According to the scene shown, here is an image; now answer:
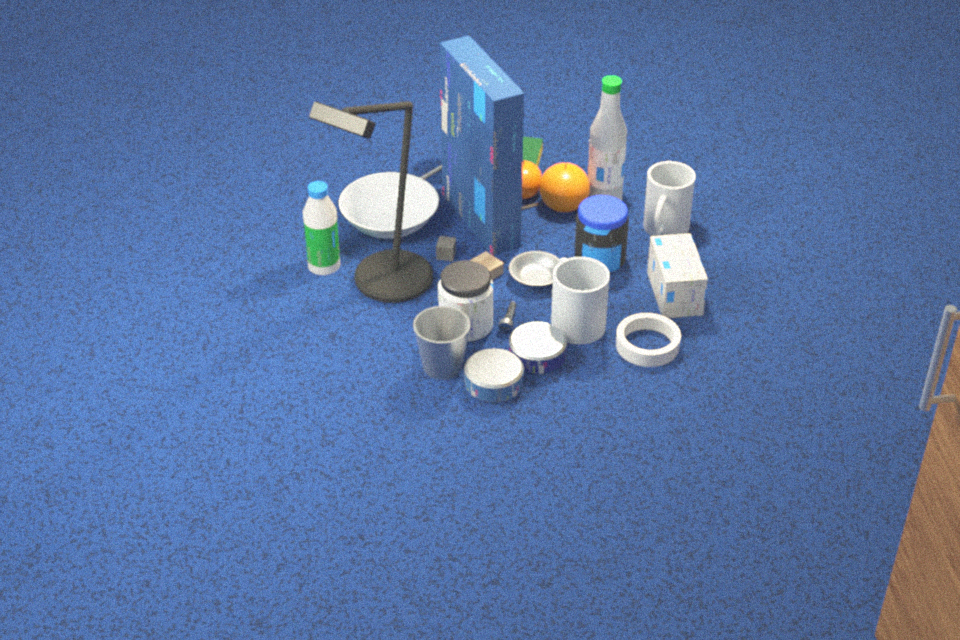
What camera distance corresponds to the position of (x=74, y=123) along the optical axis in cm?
270.6

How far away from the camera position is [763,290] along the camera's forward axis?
234.0 centimetres

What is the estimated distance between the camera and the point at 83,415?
2125mm

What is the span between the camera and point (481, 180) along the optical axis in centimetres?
235.5

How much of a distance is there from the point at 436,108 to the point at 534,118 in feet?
0.600

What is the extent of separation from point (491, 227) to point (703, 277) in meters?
0.353

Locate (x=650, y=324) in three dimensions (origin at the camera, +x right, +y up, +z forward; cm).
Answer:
(25.9, -0.7, 226.2)

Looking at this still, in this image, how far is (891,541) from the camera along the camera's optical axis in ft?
6.383

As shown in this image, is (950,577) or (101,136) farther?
(101,136)

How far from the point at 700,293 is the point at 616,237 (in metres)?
0.163

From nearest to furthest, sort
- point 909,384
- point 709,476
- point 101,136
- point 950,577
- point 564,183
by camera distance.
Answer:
point 950,577
point 709,476
point 909,384
point 564,183
point 101,136

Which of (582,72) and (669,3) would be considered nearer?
(582,72)

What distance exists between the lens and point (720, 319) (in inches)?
90.03

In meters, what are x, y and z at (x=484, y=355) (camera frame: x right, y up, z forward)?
(0.007, -0.052, 2.171)

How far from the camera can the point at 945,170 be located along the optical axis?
2.592 m

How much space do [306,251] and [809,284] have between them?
80.6cm

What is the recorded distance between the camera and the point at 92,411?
2131 mm
